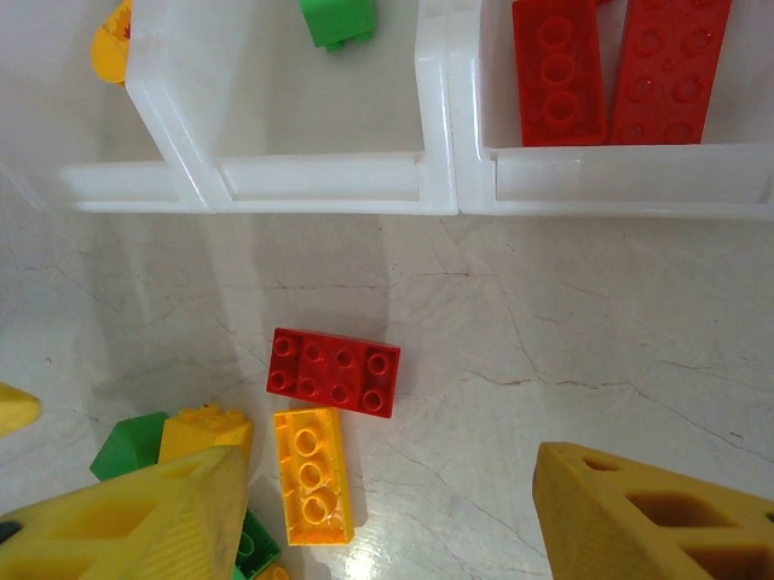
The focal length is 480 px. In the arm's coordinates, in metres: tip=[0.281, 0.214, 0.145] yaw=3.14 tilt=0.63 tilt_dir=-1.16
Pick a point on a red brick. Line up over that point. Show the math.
Red brick: pixel (333, 372)
Spot straight below the gripper: (469, 398)
Offset right in the picture ≈ -0.059 m
Offset up in the picture ≈ 0.012 m
Picture right, in the arm's axes = (cos(yaw), sin(yaw)) = (cos(3.14), sin(3.14)) = (-1.000, 0.002)
Picture up, in the arm's axes = (-sin(yaw), cos(yaw)) = (-0.002, -1.000)
Move = offset right × picture right + offset up × picture up = -0.059 × (-1.000, 0.002) + 0.012 × (-0.002, -1.000) = (0.059, -0.012) m
Goal = tip + move = (0.281, 0.214) + (0.059, -0.012) = (0.340, 0.202) m
Length of the move = √(0.059² + (-0.012)²) = 0.060 m
Lined up already (within 0.02 m)? 0.060 ≥ 0.02, so no
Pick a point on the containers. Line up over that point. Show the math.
Containers: pixel (321, 181)
Spot straight below the gripper: (469, 398)
Offset right in the picture ≈ -0.054 m
Offset up in the picture ≈ 0.095 m
Picture right, in the arm's axes = (cos(yaw), sin(yaw)) = (cos(3.14), sin(3.14)) = (-1.000, 0.002)
Picture up, in the arm's axes = (-sin(yaw), cos(yaw)) = (-0.002, -1.000)
Move = offset right × picture right + offset up × picture up = -0.054 × (-1.000, 0.002) + 0.095 × (-0.002, -1.000) = (0.054, -0.095) m
Goal = tip + move = (0.281, 0.214) + (0.054, -0.095) = (0.335, 0.119) m
Length of the move = √(0.054² + (-0.095)²) = 0.109 m
Lined up already (within 0.02 m)? 0.109 ≥ 0.02, so no
